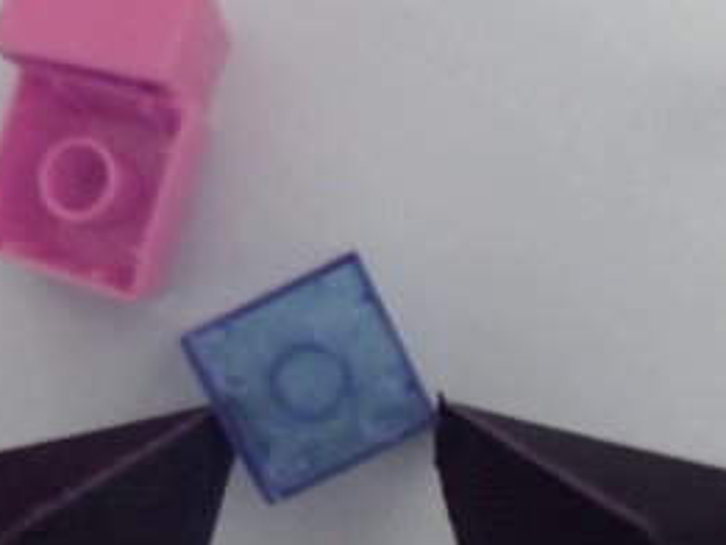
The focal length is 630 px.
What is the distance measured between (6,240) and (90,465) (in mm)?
47

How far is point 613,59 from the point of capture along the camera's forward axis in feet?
0.389

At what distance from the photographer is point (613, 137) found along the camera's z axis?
119 mm

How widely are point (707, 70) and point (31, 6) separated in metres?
0.134

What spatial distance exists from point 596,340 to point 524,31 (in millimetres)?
63

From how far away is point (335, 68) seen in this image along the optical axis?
114 mm

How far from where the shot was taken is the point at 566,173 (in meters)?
0.118

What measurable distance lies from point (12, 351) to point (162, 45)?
0.069 metres

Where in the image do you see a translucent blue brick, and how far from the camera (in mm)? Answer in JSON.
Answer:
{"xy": [310, 376], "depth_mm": 97}

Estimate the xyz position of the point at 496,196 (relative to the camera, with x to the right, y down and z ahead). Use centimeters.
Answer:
(2.5, -1.4, 11.7)

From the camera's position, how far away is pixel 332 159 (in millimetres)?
114

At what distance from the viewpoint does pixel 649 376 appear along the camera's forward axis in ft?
0.395

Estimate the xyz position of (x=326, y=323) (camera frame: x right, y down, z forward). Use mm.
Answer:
(-6, 8, 99)

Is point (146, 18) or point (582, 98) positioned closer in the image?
point (146, 18)

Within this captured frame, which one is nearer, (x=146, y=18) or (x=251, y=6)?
(x=146, y=18)

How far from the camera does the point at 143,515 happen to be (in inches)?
2.65

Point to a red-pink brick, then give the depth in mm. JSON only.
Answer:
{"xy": [93, 151], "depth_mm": 92}

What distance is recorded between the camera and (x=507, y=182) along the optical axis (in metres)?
0.117

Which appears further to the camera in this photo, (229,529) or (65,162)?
(229,529)
